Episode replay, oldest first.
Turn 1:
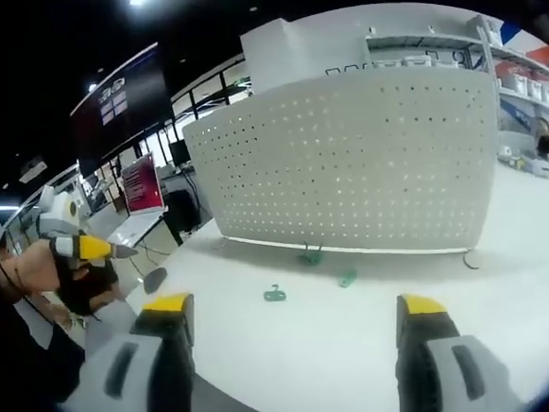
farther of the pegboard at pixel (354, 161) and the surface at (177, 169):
the surface at (177, 169)
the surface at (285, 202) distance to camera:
0.45 meters
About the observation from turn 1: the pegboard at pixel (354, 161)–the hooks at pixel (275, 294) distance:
0.29 meters
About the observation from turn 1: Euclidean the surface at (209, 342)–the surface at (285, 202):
0.34 meters
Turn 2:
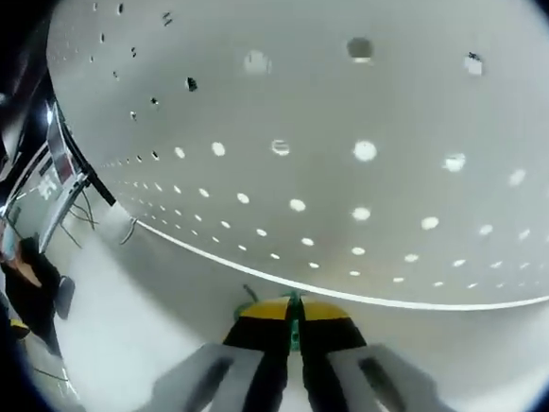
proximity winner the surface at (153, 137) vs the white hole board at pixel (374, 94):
the white hole board at pixel (374, 94)
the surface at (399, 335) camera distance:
0.11 meters
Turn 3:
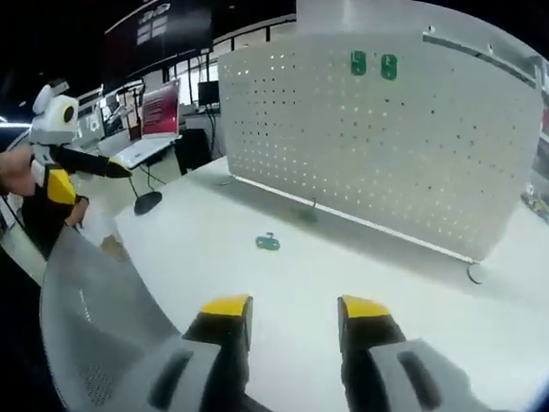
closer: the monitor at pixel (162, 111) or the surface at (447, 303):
the surface at (447, 303)
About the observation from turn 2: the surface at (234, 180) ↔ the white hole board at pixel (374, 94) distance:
0.07 meters
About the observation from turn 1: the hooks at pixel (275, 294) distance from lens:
0.37 meters
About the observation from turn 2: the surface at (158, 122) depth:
0.09 meters
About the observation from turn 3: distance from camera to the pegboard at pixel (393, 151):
0.28 meters
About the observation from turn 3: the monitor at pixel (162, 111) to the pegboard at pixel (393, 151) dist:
0.86 meters
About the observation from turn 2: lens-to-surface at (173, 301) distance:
0.18 meters
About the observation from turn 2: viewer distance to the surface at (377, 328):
0.12 meters
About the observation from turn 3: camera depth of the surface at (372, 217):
0.37 meters
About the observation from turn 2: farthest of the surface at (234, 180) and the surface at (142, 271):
the surface at (142, 271)
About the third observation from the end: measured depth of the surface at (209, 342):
0.30 meters
